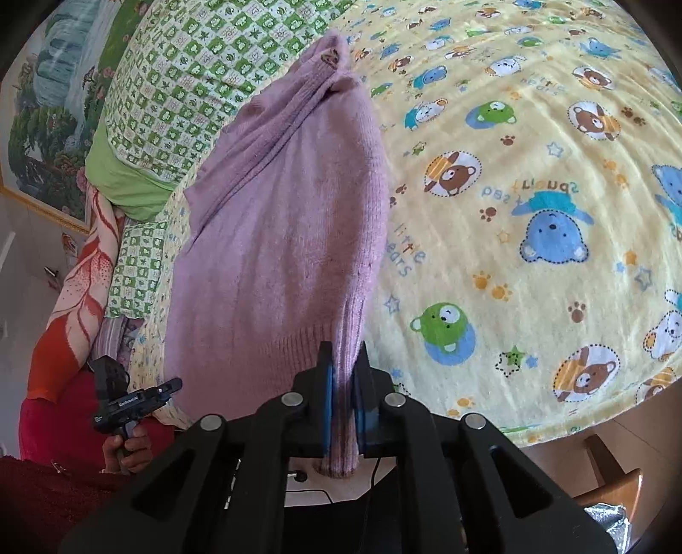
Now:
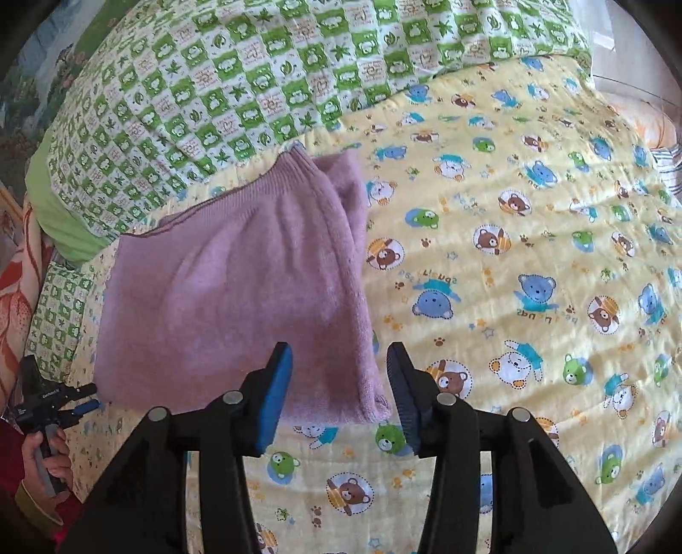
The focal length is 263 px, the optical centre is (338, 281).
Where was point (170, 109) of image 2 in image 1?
[210, 59]
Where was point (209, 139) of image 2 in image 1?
[245, 69]
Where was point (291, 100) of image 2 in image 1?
[292, 27]
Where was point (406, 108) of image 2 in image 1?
[365, 4]
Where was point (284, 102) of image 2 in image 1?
[288, 30]
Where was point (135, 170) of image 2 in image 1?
[193, 110]
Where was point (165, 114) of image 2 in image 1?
[207, 63]
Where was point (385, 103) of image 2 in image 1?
[352, 7]
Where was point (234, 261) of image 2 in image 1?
[281, 98]
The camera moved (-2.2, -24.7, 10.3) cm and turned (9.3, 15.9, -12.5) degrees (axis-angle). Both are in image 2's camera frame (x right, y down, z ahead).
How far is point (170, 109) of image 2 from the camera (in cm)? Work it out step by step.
In image 1: (210, 59)
Lens distortion: too large to triangulate
Depth by eye: about 29.8 cm
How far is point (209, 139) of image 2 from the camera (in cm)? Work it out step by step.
In image 1: (245, 69)
Lens distortion: too large to triangulate
Depth by eye: about 36.5 cm
